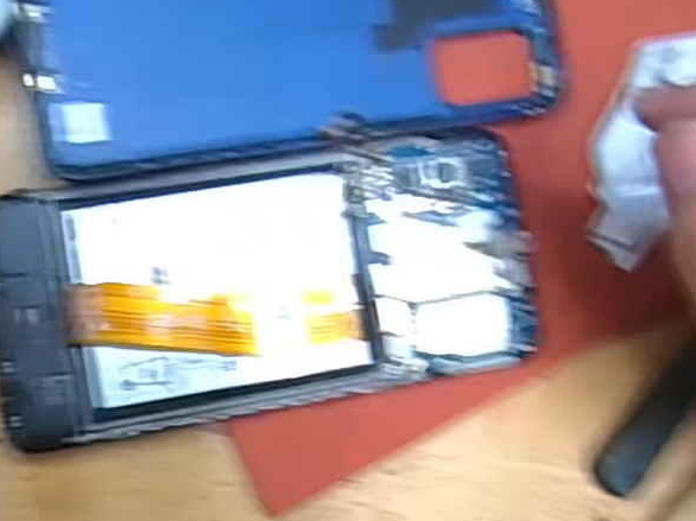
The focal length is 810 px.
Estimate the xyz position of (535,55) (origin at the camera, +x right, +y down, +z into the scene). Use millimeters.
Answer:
(58, -65, 270)

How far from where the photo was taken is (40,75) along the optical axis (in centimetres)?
21.1

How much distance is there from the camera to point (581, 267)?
0.869ft

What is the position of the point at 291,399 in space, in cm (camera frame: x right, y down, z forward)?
(-1.7, 4.0, 23.1)

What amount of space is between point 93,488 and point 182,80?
0.390 ft

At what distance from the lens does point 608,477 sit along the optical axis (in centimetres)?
26.3

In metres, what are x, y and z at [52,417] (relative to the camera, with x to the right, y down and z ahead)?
(-0.081, 0.043, 0.212)

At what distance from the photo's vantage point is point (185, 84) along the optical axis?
0.738ft

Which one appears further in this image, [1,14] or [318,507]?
[318,507]

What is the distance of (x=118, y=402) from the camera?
21.6 centimetres

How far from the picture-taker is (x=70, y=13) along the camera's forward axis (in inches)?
8.45

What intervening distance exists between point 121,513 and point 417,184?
13.0 cm

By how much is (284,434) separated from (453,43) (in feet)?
0.434

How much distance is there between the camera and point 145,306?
0.711ft

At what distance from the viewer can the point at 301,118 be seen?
9.25 inches

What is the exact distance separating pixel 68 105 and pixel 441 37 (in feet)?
0.384

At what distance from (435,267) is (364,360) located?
1.42 inches

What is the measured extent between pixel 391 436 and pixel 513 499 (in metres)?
0.047

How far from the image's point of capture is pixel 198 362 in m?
0.224
